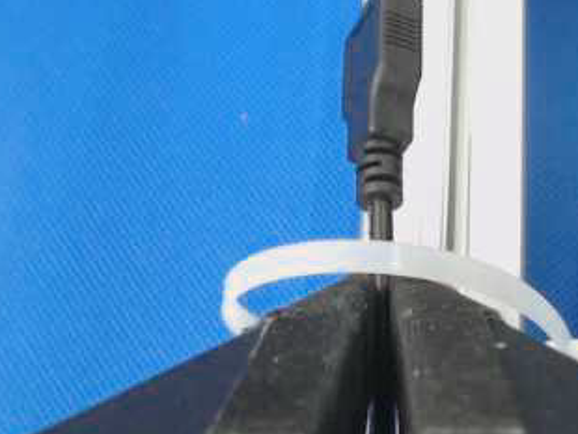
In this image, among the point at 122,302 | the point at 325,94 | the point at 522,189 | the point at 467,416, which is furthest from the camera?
the point at 325,94

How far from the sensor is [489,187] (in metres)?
0.217

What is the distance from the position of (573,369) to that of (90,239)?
14.7 centimetres

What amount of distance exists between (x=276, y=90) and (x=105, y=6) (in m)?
0.043

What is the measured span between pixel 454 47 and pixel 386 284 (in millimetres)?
95

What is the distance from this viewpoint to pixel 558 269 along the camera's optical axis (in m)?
0.237

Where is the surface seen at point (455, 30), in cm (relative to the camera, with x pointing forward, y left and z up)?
(23.5, -3.2, 3.6)

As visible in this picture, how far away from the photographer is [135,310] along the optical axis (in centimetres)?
23.6

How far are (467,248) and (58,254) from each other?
0.082 m

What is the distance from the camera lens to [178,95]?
0.847ft

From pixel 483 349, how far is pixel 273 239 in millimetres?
125

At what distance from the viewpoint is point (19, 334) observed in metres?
0.235

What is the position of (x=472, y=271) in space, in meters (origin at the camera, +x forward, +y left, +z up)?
(0.155, -0.024, -0.007)

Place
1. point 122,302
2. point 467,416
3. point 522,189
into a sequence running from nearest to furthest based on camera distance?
point 467,416 → point 522,189 → point 122,302

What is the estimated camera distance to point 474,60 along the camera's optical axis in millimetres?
229

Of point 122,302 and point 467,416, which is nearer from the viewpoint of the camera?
point 467,416

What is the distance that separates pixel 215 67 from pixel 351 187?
0.041 meters

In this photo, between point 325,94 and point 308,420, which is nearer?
point 308,420

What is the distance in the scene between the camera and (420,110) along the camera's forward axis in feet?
0.733

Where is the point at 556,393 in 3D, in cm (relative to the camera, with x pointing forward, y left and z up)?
(10.6, -2.4, -1.6)

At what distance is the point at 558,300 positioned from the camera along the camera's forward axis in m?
0.234

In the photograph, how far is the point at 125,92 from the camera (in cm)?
25.9
